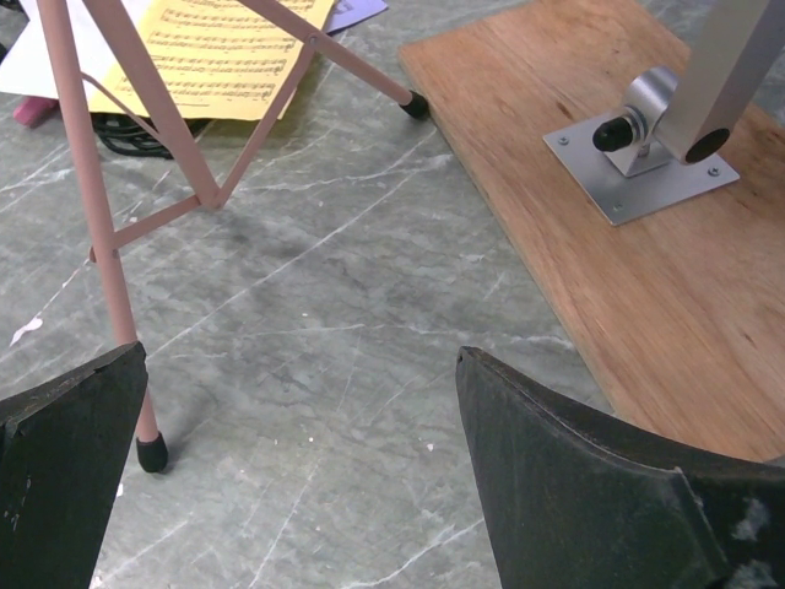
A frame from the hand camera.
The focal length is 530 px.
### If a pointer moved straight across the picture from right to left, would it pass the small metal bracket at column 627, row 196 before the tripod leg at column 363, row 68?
yes

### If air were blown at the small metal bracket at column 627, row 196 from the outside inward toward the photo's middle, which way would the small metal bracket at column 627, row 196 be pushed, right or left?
left

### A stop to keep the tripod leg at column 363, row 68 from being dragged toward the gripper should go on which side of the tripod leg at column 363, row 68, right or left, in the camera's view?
left

